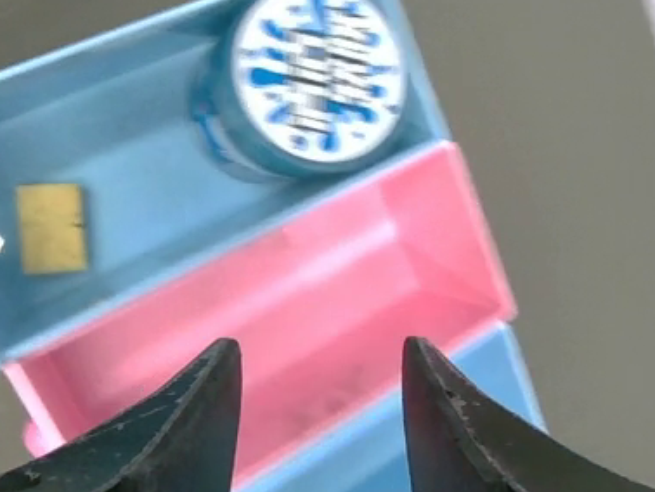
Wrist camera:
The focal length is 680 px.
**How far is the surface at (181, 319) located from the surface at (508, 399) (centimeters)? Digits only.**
14.1

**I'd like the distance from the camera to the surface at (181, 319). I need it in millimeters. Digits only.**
283

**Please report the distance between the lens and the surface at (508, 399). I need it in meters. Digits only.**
0.283

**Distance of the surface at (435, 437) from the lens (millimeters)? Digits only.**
101

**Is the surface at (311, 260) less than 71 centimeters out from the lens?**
yep

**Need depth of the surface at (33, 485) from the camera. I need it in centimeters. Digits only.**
7.1

